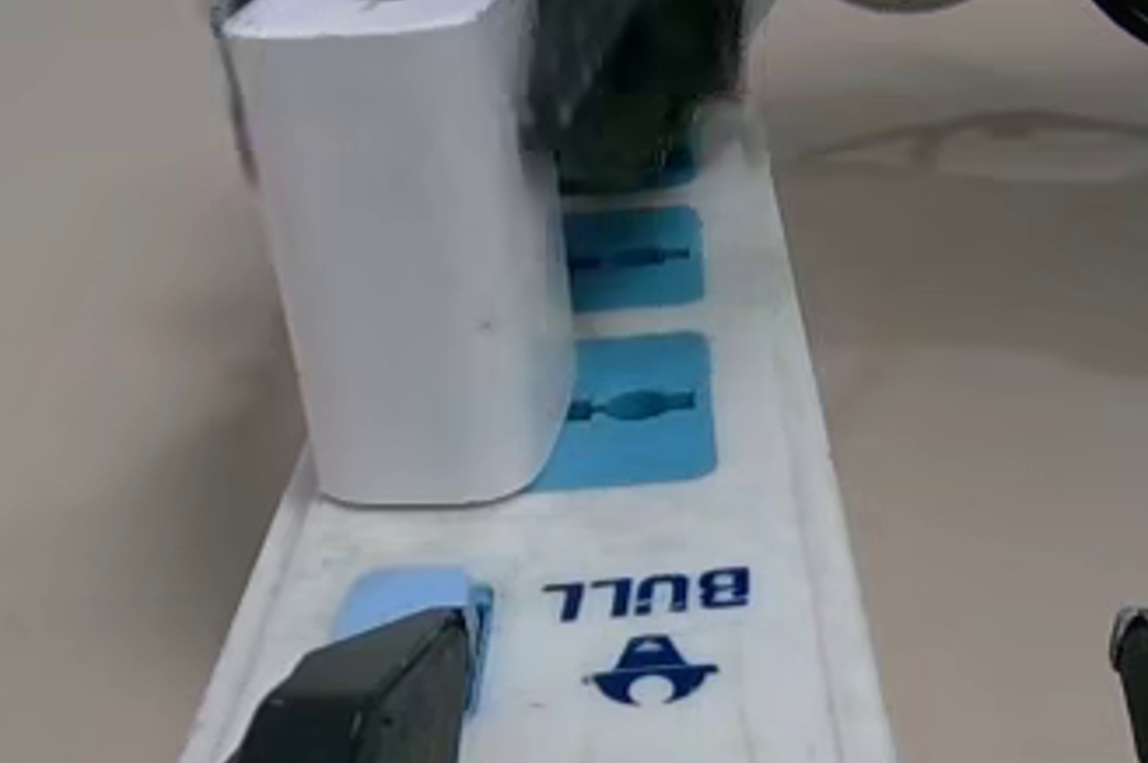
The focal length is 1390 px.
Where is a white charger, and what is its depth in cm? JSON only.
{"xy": [404, 229], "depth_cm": 12.2}
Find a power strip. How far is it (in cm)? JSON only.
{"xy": [663, 715], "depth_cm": 11.0}
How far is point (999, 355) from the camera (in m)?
0.23
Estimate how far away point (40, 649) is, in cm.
17.3
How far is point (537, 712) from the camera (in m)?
0.11
